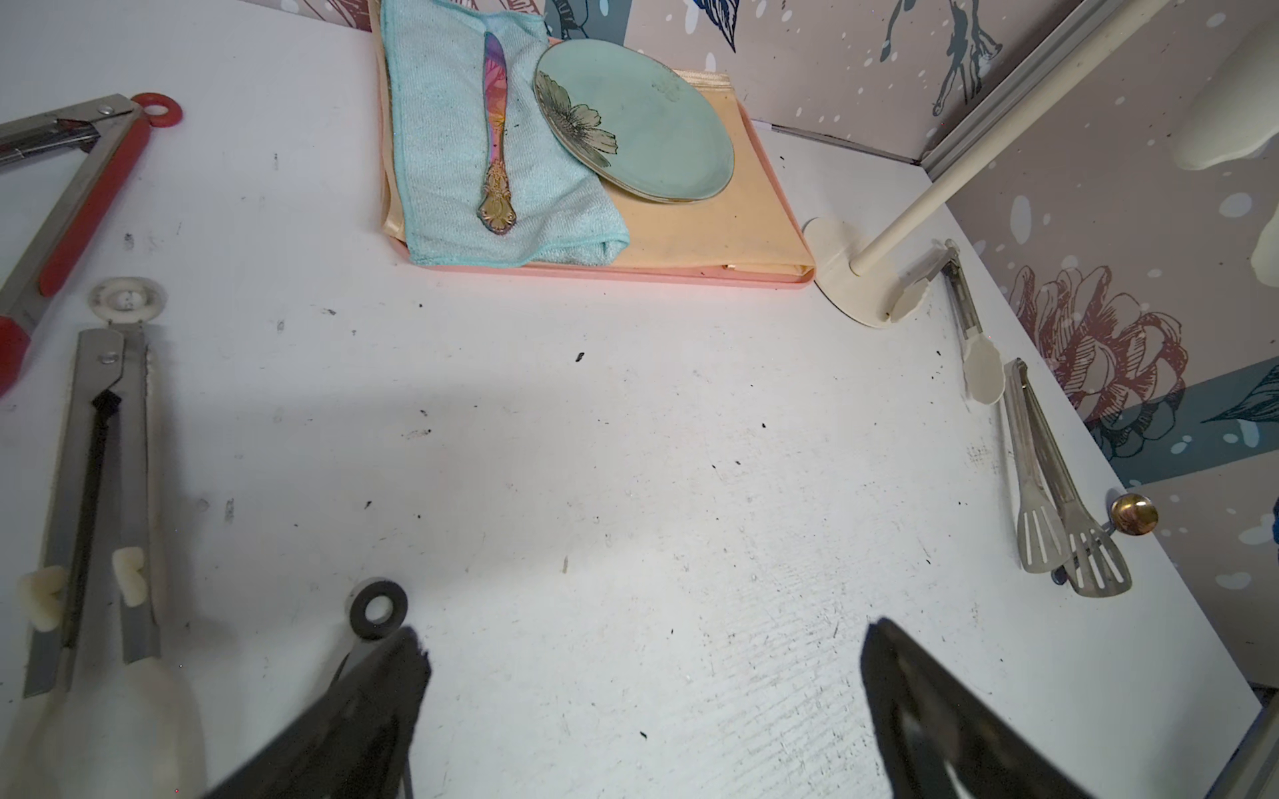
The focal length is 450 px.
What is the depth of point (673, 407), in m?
0.326
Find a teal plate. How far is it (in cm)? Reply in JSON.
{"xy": [623, 112], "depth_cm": 43.5}
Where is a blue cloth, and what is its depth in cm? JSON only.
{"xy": [570, 228], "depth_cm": 30.8}
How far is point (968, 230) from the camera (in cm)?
72.7
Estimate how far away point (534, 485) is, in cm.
26.3
